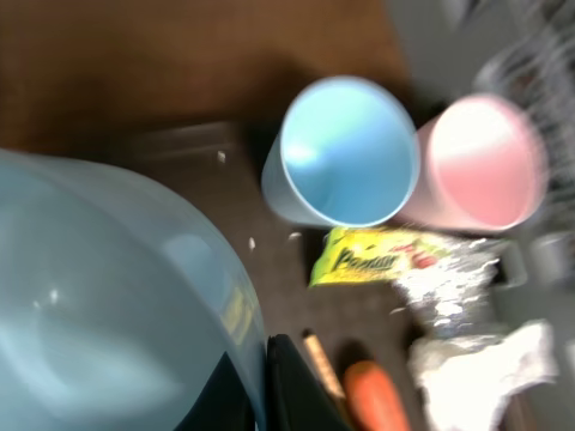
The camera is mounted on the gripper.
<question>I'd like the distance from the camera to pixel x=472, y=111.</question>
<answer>About 22.9 cm.</answer>
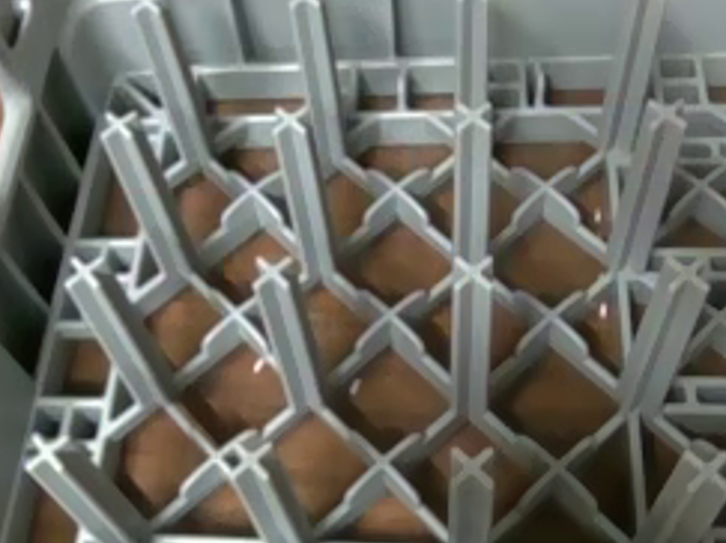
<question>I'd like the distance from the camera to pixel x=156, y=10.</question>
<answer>About 34.7 cm.</answer>
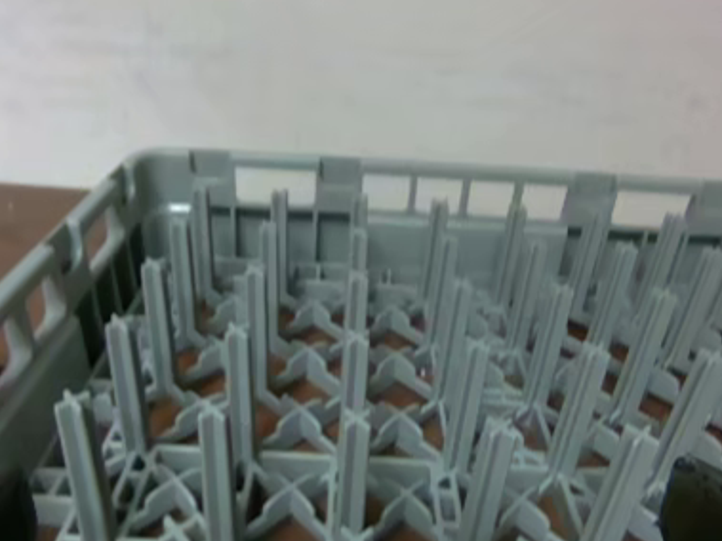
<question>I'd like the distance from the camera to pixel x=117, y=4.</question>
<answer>About 54.5 cm.</answer>
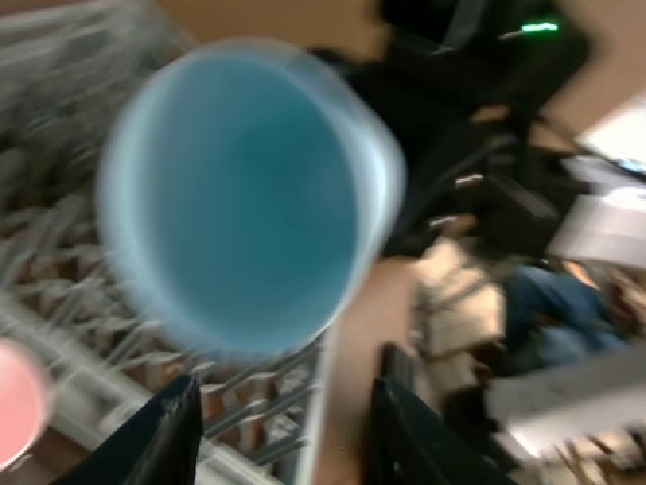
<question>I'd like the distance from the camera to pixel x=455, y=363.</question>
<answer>About 257.4 cm.</answer>
